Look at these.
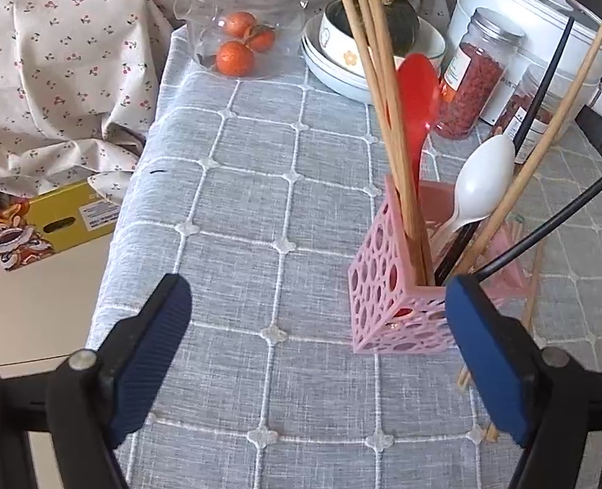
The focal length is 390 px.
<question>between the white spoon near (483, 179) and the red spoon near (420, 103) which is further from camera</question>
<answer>The white spoon</answer>
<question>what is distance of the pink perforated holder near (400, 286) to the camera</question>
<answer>18.6 cm</answer>
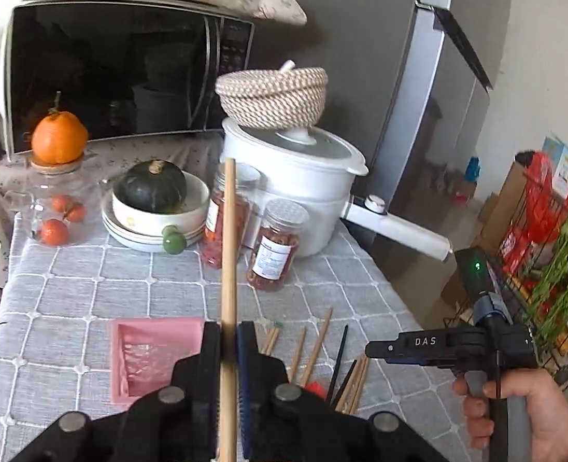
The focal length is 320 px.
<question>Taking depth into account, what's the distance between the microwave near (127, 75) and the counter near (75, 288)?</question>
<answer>35.2 cm</answer>
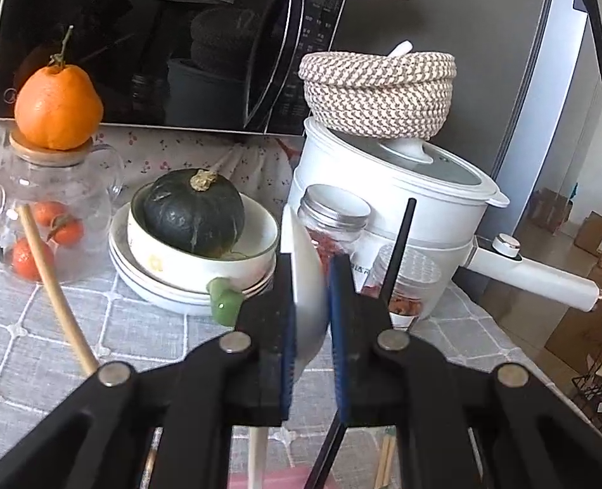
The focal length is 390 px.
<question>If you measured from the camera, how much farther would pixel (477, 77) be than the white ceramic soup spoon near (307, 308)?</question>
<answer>42.4 cm</answer>
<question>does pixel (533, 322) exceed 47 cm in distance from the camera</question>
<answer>Yes</answer>
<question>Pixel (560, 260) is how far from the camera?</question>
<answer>187.4 cm</answer>
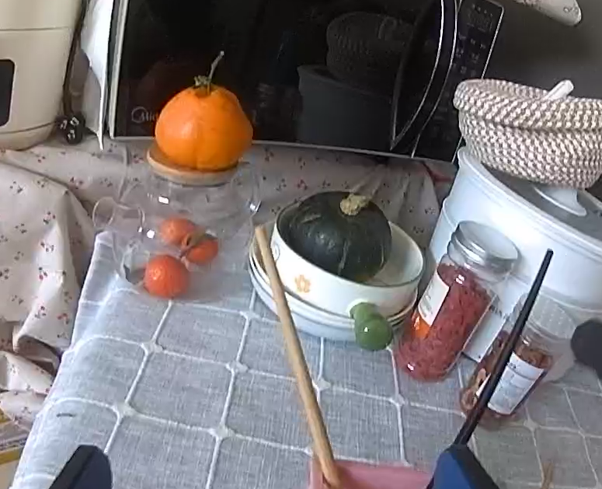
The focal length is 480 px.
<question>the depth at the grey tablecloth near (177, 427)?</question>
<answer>31.5 cm</answer>
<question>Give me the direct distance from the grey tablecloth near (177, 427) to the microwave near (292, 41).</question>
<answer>38.8 cm</answer>
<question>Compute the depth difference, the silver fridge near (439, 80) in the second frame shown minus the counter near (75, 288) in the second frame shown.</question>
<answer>19.6 cm</answer>
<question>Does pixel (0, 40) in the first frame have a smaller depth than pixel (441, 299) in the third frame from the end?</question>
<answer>Yes</answer>
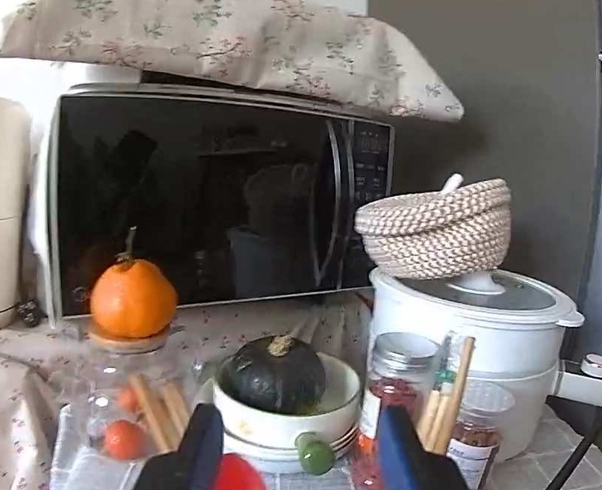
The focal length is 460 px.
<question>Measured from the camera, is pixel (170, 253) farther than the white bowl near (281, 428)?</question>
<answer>Yes</answer>
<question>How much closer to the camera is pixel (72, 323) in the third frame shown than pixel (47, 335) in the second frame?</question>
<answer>16.4 cm</answer>
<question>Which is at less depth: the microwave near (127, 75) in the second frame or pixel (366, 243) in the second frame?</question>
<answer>The microwave near (127, 75) in the second frame</answer>
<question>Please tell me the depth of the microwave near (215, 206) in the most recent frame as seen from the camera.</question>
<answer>53.2 cm</answer>
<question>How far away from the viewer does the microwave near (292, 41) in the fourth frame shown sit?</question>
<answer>47.2 cm</answer>
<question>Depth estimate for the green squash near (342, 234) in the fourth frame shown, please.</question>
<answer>42.6 cm</answer>
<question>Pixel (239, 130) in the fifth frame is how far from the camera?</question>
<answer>52.6 cm</answer>
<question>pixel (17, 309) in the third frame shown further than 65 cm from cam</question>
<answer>No</answer>
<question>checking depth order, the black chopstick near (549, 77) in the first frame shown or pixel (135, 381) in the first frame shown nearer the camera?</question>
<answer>Pixel (135, 381) in the first frame shown</answer>
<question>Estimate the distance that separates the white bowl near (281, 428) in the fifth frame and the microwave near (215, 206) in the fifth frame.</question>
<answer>26.8 cm</answer>
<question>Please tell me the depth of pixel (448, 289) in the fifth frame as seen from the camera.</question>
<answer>46.3 cm</answer>
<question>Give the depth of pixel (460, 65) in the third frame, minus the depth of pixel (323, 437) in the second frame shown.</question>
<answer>49.0 cm</answer>
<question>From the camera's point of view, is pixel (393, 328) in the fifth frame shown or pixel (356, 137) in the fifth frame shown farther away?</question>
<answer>Pixel (356, 137) in the fifth frame shown</answer>
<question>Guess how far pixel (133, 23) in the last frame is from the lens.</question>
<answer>41.1 cm</answer>
